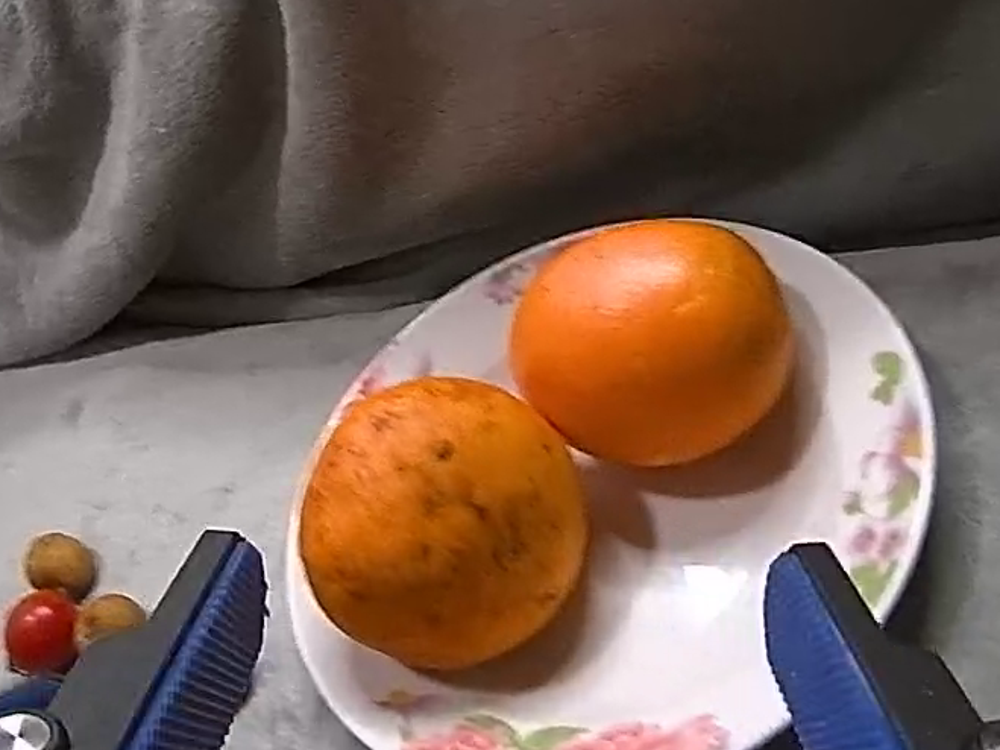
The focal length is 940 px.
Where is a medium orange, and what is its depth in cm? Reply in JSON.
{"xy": [653, 333], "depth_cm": 22.1}
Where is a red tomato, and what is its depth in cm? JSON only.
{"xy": [38, 633], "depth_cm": 29.5}
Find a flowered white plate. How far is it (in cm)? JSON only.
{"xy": [645, 688], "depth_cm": 21.3}
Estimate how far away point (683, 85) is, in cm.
26.4
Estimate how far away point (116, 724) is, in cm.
7.8
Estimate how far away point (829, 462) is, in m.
0.23
